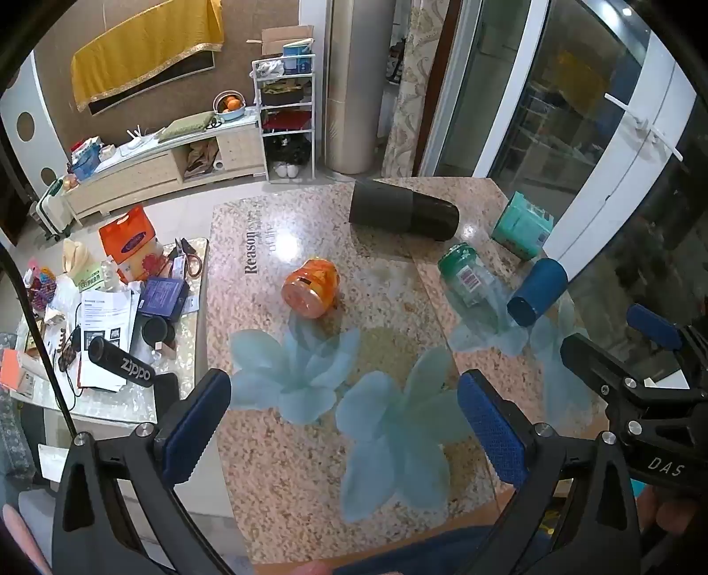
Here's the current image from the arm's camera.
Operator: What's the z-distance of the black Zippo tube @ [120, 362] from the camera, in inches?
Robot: Looks like 16.9 inches.
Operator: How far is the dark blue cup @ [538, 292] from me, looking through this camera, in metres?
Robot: Its depth is about 0.346 metres.
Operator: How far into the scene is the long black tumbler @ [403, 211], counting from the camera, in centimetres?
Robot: That's 39.7 centimetres.
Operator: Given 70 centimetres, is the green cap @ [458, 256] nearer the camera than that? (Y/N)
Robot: Y
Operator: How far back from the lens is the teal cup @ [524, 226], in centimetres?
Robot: I'd say 39.1 centimetres.
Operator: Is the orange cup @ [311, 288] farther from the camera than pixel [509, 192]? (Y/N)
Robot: N
